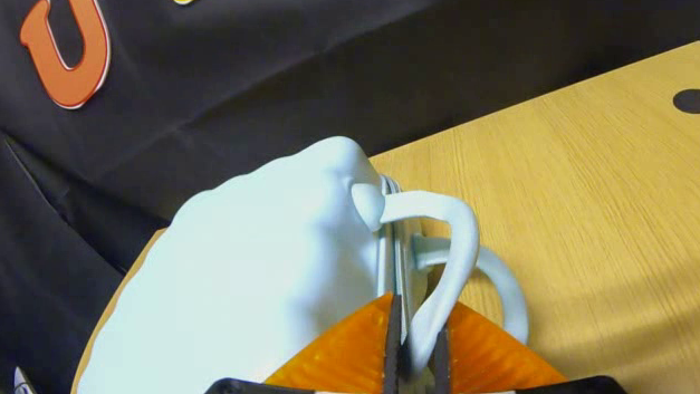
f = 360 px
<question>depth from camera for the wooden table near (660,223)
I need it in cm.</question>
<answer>19.1cm</answer>
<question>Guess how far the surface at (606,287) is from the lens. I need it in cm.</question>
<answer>19.2cm</answer>
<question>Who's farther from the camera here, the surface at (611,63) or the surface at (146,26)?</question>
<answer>the surface at (146,26)</answer>
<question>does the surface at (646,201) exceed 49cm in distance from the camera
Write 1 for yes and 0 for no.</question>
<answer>0</answer>
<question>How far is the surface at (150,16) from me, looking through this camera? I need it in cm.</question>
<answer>39.8cm</answer>
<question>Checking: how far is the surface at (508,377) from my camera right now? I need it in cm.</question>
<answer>8.5cm</answer>
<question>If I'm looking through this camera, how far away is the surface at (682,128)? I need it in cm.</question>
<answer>22.5cm</answer>
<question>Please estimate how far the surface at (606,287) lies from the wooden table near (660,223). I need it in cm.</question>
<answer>7.2cm</answer>
